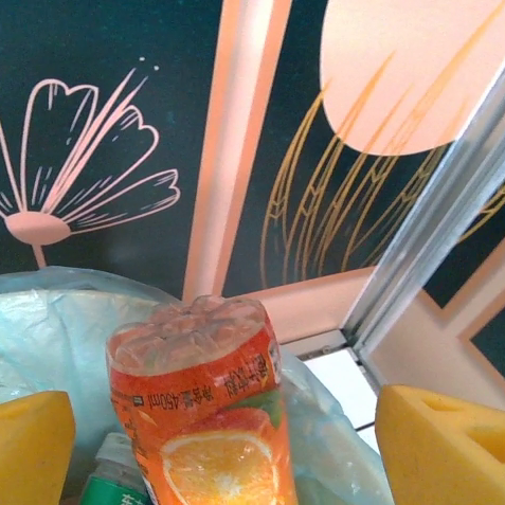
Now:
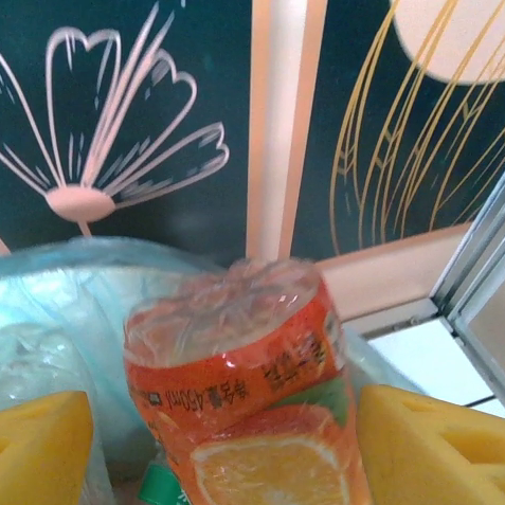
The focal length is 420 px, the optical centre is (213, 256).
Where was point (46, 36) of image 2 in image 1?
[31, 82]
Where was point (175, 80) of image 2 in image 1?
[140, 129]
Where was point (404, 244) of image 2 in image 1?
[321, 281]
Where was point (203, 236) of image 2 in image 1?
[148, 265]
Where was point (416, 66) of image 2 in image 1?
[337, 138]
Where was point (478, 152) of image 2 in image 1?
[382, 210]
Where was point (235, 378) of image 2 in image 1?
[204, 385]
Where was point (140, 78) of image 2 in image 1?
[110, 124]
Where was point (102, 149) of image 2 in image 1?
[66, 181]
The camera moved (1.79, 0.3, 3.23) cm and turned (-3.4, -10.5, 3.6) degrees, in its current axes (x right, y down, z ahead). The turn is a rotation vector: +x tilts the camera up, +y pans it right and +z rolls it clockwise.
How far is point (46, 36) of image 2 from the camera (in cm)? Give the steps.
In image 1: (31, 82)
Lens distortion: small
Without the rotation = (31, 82) rotated by (3.4, 10.5, -3.6) degrees = (103, 73)
Shift in x = 103 - 46 = 57 px
Pixels from centre = 103 - 213 = -110 px
Depth = (focal length * move right - pixels from centre * move ahead) / shift = (420 * 1.79 - (-110) * 3.23) / 57 = (751.8 - (-355.3)) / 57 = 1107.1 / 57 = 19.4 cm
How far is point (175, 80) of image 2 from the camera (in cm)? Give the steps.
In image 1: (140, 129)
Lens distortion: small
Without the rotation = (140, 129) rotated by (3.4, 10.5, -3.6) degrees = (208, 106)
Shift in x = 208 - 175 = 33 px
Pixels from centre = 208 - 213 = -5 px
Depth = (focal length * move right - pixels from centre * move ahead) / shift = (420 * 1.79 - (-5) * 3.23) / 33 = (751.8 - (-16.15)) / 33 = 767.95 / 33 = 23.3 cm
